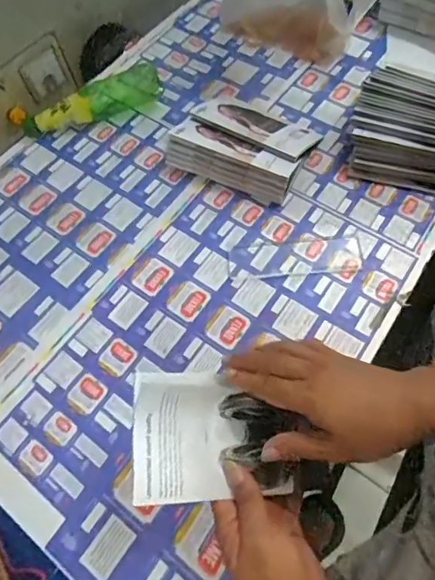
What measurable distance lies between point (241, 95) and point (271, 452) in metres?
0.547

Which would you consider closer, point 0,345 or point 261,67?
point 0,345

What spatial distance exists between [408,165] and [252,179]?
209 mm

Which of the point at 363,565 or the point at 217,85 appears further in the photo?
the point at 217,85

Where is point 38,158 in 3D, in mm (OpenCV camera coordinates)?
(-268, -201, 704)

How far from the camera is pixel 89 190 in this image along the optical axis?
26.49 inches

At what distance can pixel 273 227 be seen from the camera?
611 millimetres

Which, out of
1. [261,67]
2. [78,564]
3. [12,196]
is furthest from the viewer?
[261,67]

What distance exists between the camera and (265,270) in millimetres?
585

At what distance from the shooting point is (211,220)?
0.630 metres

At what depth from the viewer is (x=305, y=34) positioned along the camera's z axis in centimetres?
73.3

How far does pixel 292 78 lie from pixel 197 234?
1.097 feet

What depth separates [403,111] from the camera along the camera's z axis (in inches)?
24.01

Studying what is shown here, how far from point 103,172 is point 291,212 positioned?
11.17 inches

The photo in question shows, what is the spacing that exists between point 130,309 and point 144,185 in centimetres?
18.7

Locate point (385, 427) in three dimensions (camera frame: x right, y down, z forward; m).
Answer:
(0.131, 0.104, 0.378)

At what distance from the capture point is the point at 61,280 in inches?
24.19

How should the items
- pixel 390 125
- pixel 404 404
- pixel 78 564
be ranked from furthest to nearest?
1. pixel 390 125
2. pixel 78 564
3. pixel 404 404

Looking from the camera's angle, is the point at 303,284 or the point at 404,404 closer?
the point at 404,404

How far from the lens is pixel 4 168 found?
709mm

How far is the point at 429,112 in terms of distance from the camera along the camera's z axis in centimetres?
59.9

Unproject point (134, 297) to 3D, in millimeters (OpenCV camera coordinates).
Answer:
(-100, 5, 588)

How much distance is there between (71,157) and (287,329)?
412 mm
